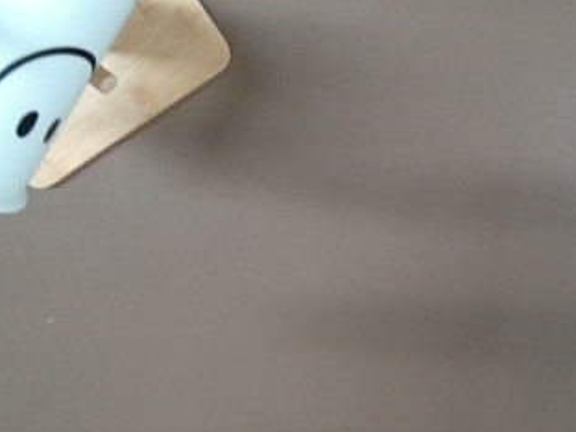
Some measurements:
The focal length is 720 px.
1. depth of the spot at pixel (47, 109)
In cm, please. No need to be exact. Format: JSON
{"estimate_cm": 23}
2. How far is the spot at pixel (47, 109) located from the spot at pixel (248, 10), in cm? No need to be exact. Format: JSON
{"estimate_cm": 27}
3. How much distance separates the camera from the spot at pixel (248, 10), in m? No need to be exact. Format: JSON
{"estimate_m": 0.48}
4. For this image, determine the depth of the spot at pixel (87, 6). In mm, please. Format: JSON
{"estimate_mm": 219}
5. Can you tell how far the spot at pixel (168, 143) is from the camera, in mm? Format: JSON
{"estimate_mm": 489}
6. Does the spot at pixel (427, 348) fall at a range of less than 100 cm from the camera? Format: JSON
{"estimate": true}
